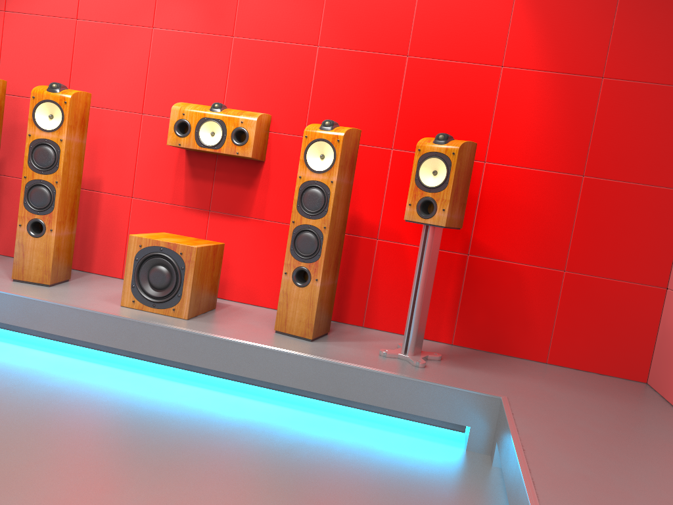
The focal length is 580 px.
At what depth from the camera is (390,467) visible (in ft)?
7.06

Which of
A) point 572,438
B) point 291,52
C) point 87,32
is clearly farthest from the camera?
point 87,32

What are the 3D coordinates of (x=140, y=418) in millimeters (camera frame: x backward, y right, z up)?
(-2228, -747, -634)

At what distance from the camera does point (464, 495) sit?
2023 mm

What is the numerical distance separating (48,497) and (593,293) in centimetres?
260

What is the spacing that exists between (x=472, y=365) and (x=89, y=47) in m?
2.85

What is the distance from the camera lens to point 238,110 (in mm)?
3203

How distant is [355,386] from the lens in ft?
8.18

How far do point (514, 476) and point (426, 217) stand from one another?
3.90ft

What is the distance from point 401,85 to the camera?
10.3ft

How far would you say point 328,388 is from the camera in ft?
8.25

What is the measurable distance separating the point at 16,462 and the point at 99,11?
2.70 m

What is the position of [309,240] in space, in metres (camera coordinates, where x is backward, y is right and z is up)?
(-2.75, -0.13, 0.06)

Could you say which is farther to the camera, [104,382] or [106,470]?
[104,382]

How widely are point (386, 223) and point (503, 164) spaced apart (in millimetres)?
693

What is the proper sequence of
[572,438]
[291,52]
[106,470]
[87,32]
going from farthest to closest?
[87,32] → [291,52] → [572,438] → [106,470]

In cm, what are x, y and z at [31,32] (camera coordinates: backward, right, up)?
(-356, -186, 134)

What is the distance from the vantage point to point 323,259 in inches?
108

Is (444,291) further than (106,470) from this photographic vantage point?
Yes

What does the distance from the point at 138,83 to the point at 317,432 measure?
231cm

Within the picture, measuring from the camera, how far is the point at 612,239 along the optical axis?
2991 millimetres

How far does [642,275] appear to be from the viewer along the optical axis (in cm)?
297

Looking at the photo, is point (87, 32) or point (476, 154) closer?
point (476, 154)
